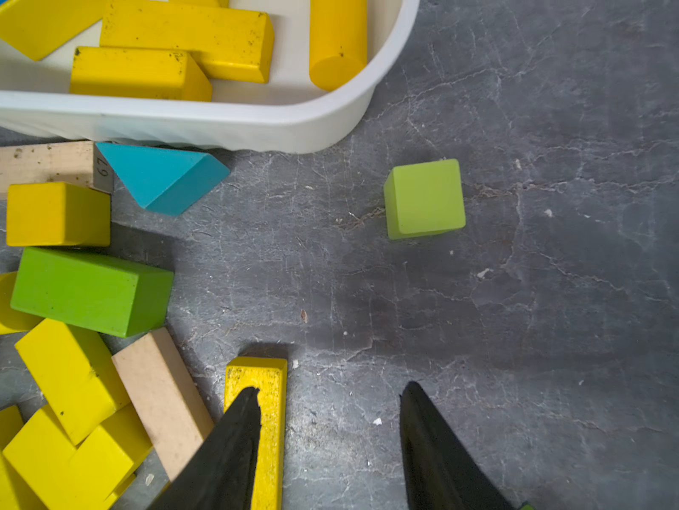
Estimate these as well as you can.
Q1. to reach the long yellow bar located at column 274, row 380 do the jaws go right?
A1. No.

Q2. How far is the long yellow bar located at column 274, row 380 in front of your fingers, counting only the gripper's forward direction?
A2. 1.5 inches.

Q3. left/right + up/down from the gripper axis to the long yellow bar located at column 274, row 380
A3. Left: 1.1 inches; down: 1.3 inches.

